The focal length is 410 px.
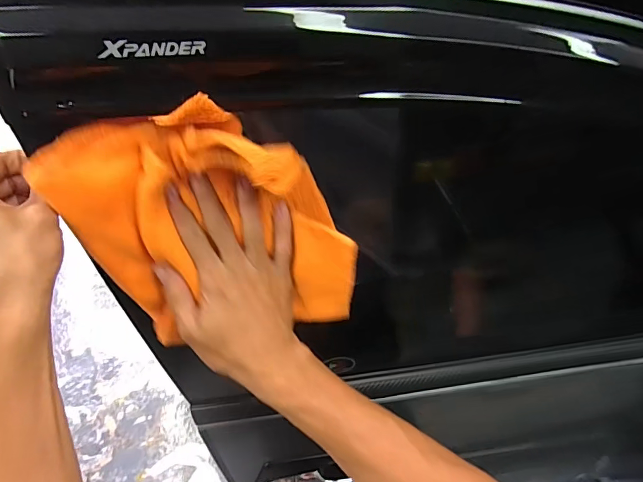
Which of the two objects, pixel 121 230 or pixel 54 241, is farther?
pixel 121 230

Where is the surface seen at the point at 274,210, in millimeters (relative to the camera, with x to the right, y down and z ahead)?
(-43, -27, 372)

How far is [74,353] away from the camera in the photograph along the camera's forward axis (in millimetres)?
2019

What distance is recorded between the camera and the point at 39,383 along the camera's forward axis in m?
0.268

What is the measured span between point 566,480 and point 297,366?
62.18 inches

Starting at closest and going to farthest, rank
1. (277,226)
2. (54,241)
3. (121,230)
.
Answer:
(54,241), (121,230), (277,226)

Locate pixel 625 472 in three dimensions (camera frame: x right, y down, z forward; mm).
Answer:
(1074, 818, 1524)

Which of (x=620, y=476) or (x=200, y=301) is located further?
(x=620, y=476)

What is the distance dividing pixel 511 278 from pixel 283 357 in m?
2.470

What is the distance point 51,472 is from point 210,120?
26.1 centimetres

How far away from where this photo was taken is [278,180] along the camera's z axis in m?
0.311

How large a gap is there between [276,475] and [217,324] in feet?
1.136

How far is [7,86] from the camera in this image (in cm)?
28.3

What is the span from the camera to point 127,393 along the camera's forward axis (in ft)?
5.994

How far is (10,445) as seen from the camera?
248 mm

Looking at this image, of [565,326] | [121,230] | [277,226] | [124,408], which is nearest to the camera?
[121,230]

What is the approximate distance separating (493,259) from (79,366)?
2.352 meters

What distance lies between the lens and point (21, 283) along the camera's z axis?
268 millimetres

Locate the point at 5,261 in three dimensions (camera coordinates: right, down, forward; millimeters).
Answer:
(-213, 14, 269)

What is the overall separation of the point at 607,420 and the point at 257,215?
1755 millimetres

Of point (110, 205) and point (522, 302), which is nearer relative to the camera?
point (110, 205)

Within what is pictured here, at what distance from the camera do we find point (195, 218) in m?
0.352

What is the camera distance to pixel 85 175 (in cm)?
30.1
